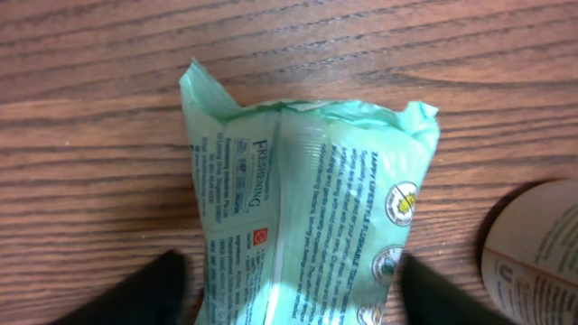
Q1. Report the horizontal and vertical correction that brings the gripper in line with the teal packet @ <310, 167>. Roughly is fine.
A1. right 7 mm, up 34 mm

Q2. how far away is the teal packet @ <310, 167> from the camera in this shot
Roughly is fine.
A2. around 84 mm

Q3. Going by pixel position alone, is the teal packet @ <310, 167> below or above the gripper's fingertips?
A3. above

